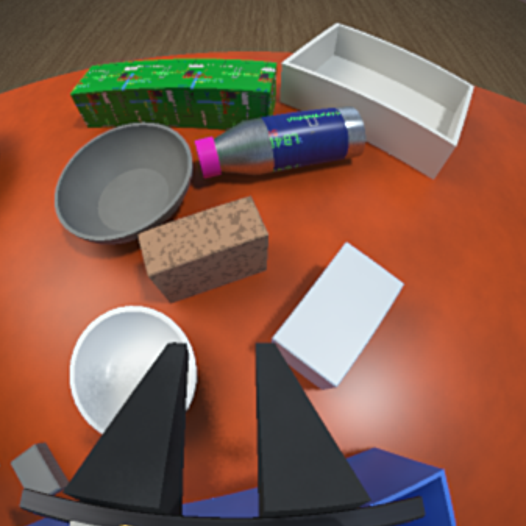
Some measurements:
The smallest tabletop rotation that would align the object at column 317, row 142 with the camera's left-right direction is 16 degrees.
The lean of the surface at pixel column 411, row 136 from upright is 0 degrees.
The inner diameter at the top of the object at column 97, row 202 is 104 millimetres.
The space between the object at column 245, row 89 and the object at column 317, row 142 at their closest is 10 millimetres.
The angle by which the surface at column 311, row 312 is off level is 0 degrees.
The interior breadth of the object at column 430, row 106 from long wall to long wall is 114 millimetres.
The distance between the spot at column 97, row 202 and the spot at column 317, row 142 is 180 millimetres.
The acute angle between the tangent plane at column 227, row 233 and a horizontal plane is 0 degrees.
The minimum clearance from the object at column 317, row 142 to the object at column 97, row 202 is 5 millimetres.
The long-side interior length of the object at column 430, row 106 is 154 millimetres.
